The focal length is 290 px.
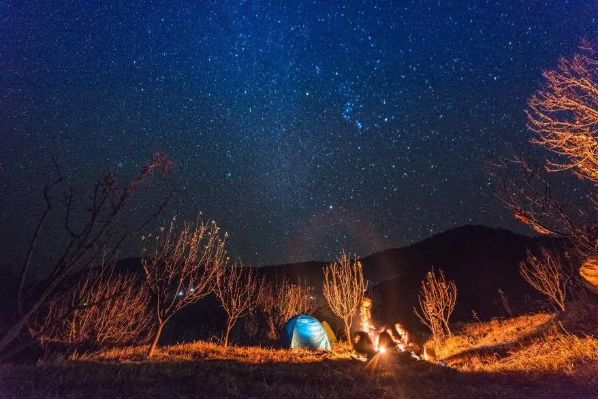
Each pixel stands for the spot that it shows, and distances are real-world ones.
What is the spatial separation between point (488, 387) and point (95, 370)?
32.2ft

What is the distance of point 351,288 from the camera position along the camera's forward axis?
75.0ft

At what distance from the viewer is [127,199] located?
2135 mm

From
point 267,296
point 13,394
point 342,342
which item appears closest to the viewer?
point 13,394

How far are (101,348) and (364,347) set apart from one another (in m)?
13.1

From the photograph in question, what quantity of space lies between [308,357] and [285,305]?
21554mm

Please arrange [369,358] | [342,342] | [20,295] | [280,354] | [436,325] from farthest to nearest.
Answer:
[342,342] > [436,325] > [280,354] > [369,358] > [20,295]

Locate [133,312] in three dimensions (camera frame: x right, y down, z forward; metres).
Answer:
(-10.76, 7.34, 19.05)

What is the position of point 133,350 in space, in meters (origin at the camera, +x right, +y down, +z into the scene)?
(-7.73, 7.10, 13.69)

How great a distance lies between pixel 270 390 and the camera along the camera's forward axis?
6.50 m

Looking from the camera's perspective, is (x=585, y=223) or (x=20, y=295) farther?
(x=585, y=223)

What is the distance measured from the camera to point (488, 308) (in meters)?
42.0

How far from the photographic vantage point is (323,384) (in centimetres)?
729

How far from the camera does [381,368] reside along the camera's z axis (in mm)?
9711

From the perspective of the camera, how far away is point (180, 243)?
46.1ft

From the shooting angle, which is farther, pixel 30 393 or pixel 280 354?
pixel 280 354

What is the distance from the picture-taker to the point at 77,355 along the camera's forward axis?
10828 millimetres

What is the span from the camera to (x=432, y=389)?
713cm

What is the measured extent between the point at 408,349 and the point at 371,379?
270 inches

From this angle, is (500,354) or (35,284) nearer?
(35,284)

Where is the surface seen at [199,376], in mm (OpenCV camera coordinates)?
(-2481, 4443, 7320)

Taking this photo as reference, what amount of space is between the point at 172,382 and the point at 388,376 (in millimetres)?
5914

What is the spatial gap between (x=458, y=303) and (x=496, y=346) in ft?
117
